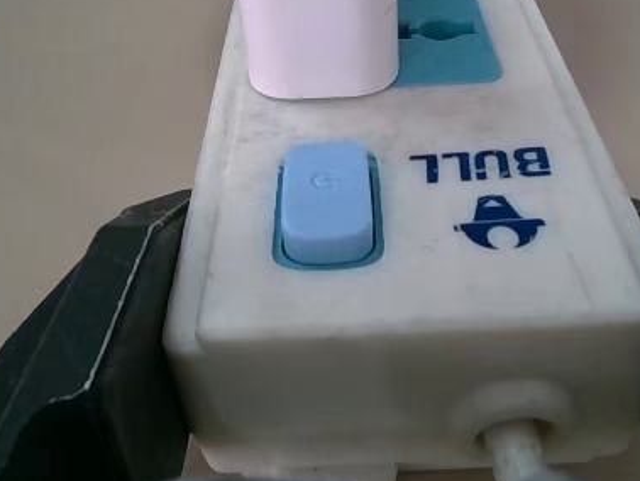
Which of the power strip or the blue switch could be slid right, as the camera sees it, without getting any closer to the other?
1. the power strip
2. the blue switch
1. the power strip
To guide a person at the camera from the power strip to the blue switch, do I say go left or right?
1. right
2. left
2. left
